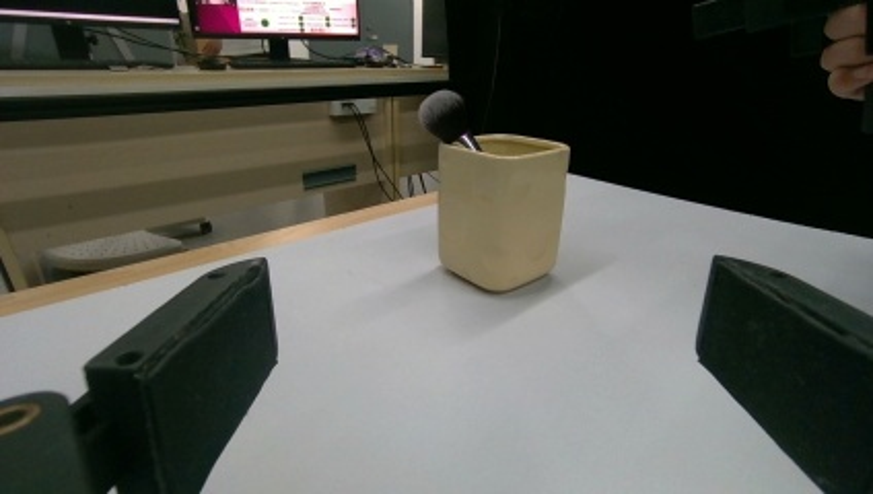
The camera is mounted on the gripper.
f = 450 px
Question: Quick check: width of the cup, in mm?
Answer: 97 millimetres, roughly.

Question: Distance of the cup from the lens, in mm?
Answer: Estimated at 310 millimetres.

